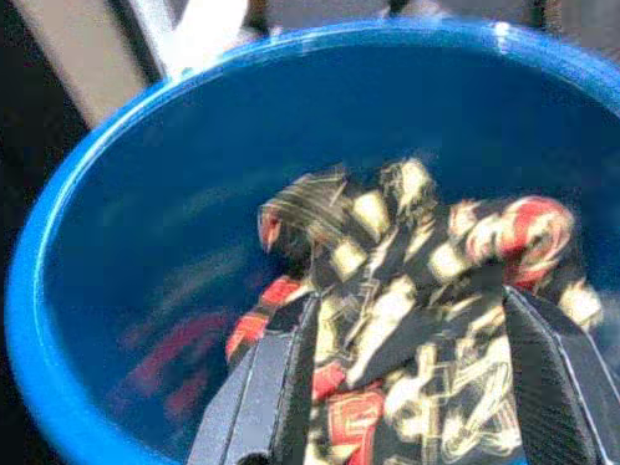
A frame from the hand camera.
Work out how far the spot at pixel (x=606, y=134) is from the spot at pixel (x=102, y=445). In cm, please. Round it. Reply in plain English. As the crow flies, the spot at pixel (x=606, y=134) to the spot at pixel (x=102, y=445) is 29 centimetres.
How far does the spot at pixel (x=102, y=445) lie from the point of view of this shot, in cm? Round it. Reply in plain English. The depth of the spot at pixel (x=102, y=445) is 16 centimetres.
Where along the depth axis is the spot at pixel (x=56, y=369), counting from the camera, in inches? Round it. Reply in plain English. The distance between the lens and the spot at pixel (x=56, y=369) is 7 inches.
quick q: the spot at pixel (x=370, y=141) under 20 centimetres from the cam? no
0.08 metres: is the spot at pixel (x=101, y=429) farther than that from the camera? yes
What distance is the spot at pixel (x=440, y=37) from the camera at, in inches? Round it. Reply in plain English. The range from the camera to the spot at pixel (x=440, y=37) is 13 inches.
